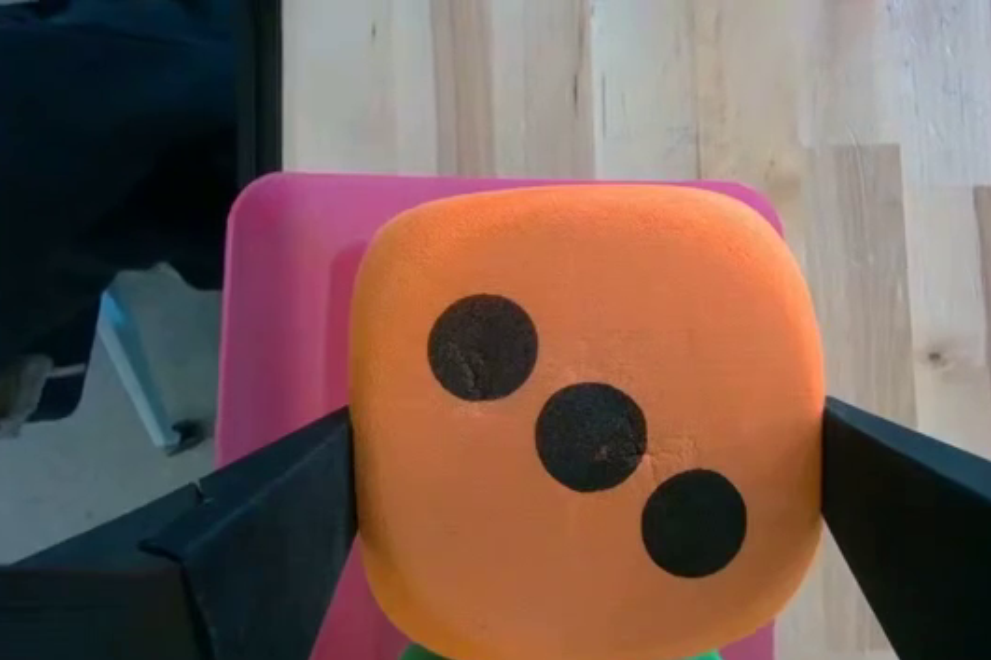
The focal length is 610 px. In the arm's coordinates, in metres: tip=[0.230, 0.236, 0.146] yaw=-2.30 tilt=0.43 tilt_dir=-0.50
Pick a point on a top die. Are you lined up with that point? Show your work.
Top die: pixel (586, 420)
Spot straight below the gripper: (603, 433)
Error right in the picture ≈ -0.003 m
Error up in the picture ≈ 0.004 m
Picture right, in the arm's axes = (cos(yaw), sin(yaw)) = (cos(-2.30), sin(-2.30)) = (-0.666, -0.746)
Picture up, in the arm's axes = (-sin(yaw), cos(yaw)) = (0.746, -0.666)
Move = error right × picture right + error up × picture up = -0.003 × (-0.666, -0.746) + 0.004 × (0.746, -0.666) = (0.005, 0.000) m
Goal = tip + move = (0.230, 0.236) + (0.005, 0.000) = (0.235, 0.236) m
Distance to move = √(0.005² + 0.000²) = 0.005 m
Lined up (within 0.02 m)? 0.005 < 0.02, so yes
